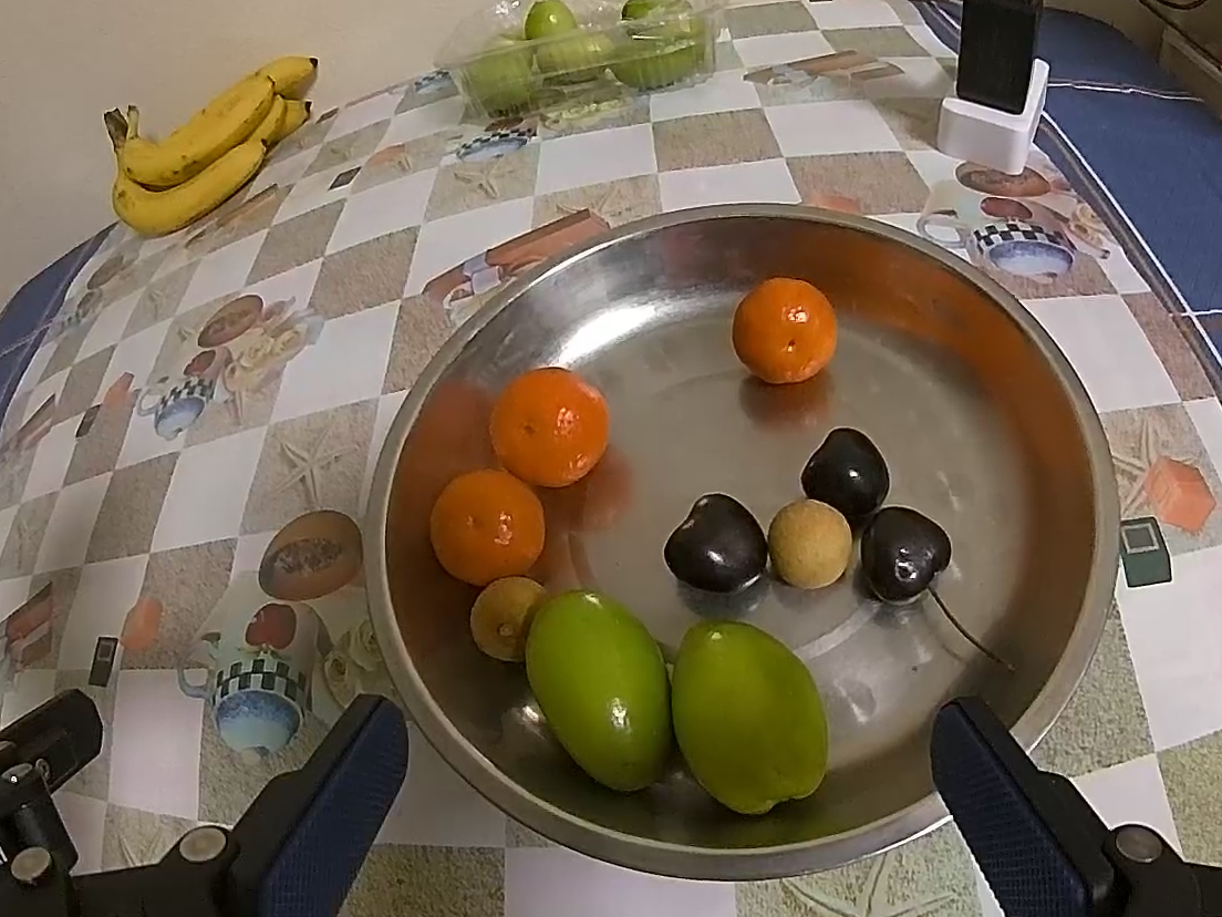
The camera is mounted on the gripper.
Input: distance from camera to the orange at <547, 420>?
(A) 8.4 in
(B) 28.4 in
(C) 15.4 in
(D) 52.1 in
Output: (A)
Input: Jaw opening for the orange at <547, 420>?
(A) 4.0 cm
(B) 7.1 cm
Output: (A)
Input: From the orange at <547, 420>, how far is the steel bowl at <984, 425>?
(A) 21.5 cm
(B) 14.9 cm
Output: (B)
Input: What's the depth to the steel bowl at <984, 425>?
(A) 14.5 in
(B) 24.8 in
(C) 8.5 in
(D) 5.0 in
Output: (C)
